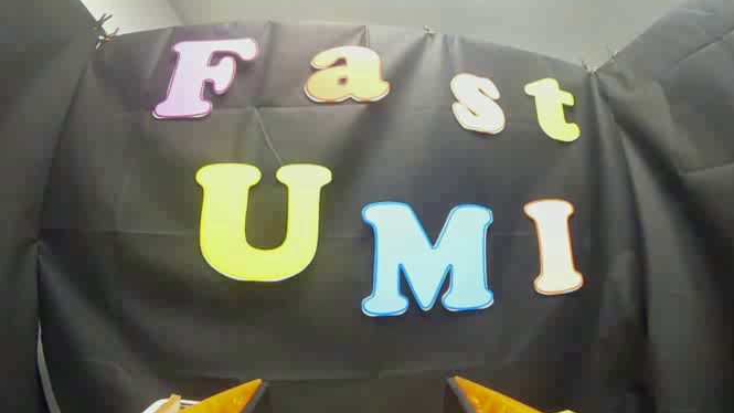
The actual distance between the surface at (182,370) and the surface at (659,261) is close to 130.7 cm.
The surface at (631,399) has a depth from the camera of 69.2 cm.
Of the surface at (627,85) and the surface at (308,268), the one sitting further away is the surface at (627,85).
The distance from the camera to the surface at (182,370) is 66.6 cm.
Weighing the surface at (659,261) against the surface at (86,307) for camera distance, the nearer is the surface at (86,307).
The surface at (191,28) is at a depth of 94.6 cm.
